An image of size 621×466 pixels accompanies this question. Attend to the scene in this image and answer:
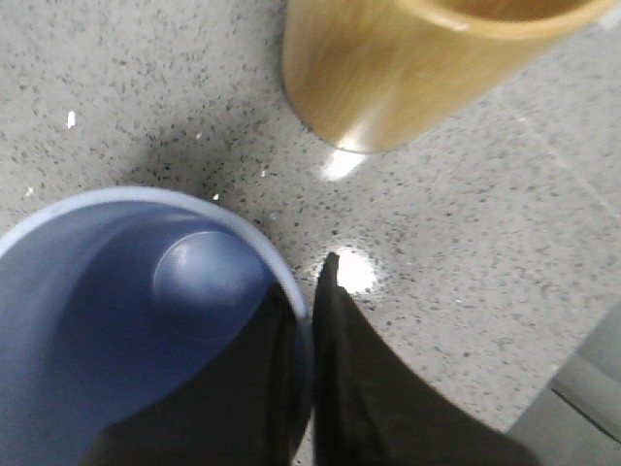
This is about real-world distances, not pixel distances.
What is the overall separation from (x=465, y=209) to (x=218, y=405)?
18.7 centimetres

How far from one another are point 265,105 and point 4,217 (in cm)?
12.4

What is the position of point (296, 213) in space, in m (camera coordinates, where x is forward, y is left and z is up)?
(0.221, 0.007, -0.001)

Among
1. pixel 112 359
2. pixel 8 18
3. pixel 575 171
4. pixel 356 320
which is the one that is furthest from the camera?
pixel 575 171

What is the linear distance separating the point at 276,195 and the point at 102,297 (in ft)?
0.294

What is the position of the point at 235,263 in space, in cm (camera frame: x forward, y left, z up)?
(20.0, 3.2, -2.2)

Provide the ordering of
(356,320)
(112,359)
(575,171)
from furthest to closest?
1. (575,171)
2. (112,359)
3. (356,320)

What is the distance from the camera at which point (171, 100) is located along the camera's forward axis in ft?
0.718

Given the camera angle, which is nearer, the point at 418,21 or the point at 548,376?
the point at 418,21

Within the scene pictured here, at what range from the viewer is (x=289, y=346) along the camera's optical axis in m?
0.102

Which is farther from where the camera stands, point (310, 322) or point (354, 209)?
point (354, 209)

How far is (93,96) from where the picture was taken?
21.6 cm

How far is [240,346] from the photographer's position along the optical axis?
0.088m

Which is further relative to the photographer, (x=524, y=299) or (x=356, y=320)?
(x=524, y=299)

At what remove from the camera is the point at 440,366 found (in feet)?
0.733

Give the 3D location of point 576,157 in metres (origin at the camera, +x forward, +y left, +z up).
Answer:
(0.237, -0.131, 0.026)

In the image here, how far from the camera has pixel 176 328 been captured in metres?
0.193

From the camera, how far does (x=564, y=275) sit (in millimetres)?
232

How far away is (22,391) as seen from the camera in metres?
0.120

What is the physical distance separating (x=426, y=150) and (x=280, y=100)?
7.4 cm

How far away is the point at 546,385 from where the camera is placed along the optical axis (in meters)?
0.229

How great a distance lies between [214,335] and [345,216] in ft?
0.258

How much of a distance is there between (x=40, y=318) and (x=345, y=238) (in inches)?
5.12
